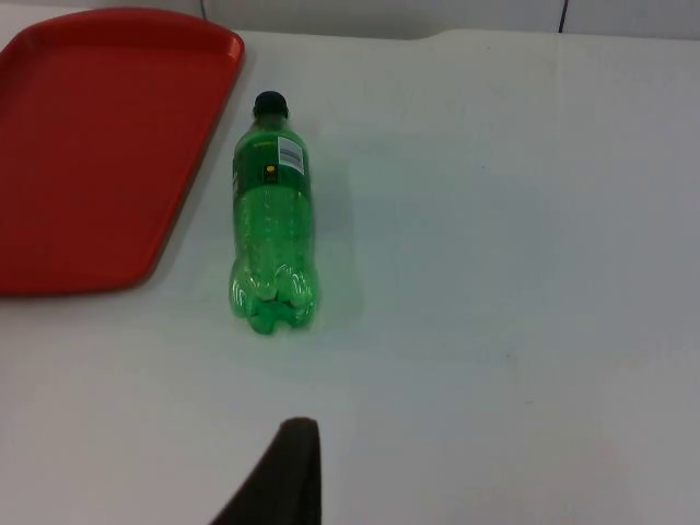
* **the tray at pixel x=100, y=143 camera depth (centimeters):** 62.1
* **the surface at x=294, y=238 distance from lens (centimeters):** 47.6
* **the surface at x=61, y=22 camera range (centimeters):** 72.5
